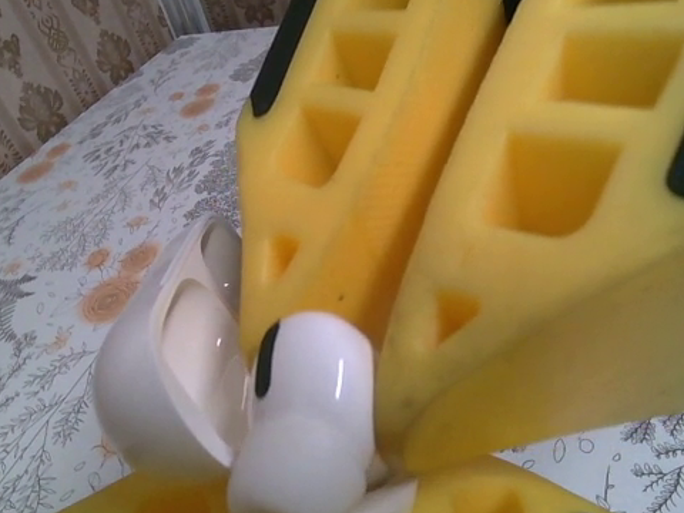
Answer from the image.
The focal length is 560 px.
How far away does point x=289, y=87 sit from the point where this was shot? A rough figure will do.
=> Approximately 7 centimetres
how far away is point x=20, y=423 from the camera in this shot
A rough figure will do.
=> Approximately 31 centimetres
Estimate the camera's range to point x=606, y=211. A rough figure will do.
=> Approximately 5 centimetres
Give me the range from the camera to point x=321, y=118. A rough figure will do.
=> Approximately 7 centimetres
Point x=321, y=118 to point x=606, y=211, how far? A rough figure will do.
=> Approximately 4 centimetres
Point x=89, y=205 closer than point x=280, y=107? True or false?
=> False
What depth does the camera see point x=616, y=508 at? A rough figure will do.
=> Approximately 22 centimetres
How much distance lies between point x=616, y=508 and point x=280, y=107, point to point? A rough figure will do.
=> Approximately 22 centimetres
